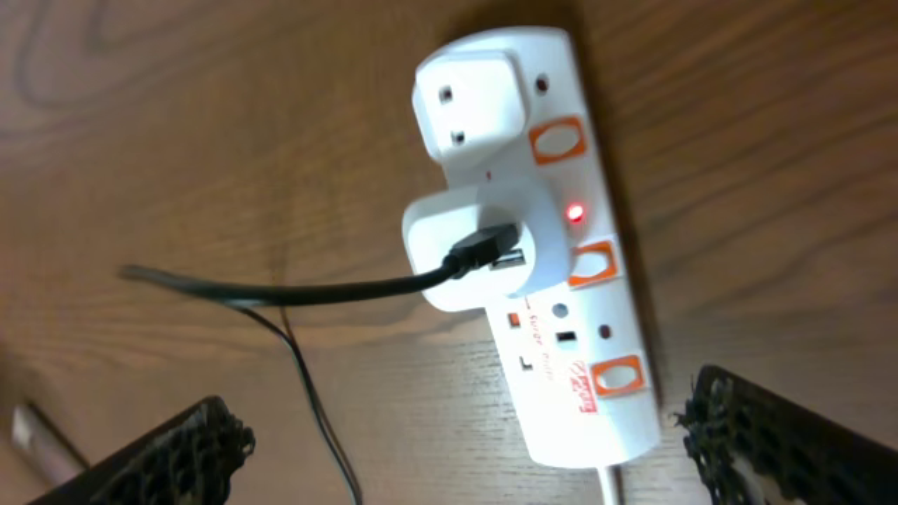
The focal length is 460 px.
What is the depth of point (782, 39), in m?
0.165
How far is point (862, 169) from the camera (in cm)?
16.6
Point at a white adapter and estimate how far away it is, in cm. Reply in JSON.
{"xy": [497, 97], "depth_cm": 18.2}
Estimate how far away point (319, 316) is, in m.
0.298
